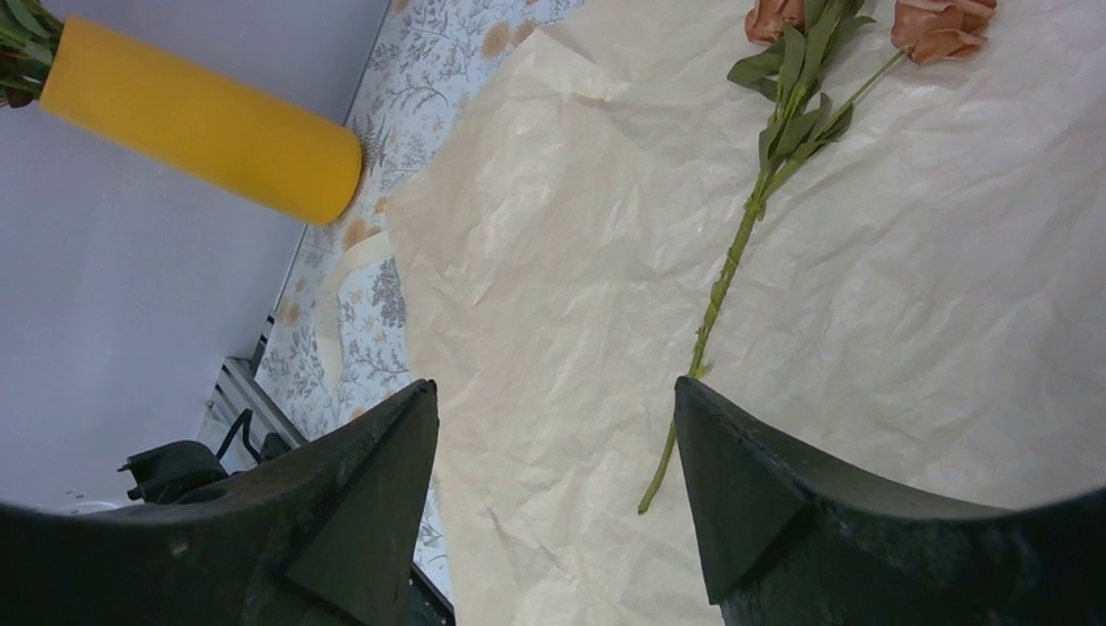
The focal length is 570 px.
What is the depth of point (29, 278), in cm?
62.8
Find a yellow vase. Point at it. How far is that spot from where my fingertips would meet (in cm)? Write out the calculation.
Where the fingertips would meet: pixel (555, 389), depth ≈ 14.9 cm
Yellow vase: pixel (136, 94), depth ≈ 49.4 cm
Ahead = object depth - fingertip depth = 49.4 - 14.9 = 34.5 cm
Right of the fingertips ≈ -37.3 cm
Down from the fingertips ≈ -21.8 cm
Distance = √(ahead² + right² + down²) = √(34.5² + (-37.3)² + (-21.8)²) = 55.3 cm
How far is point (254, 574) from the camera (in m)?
0.061
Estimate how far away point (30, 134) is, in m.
0.590
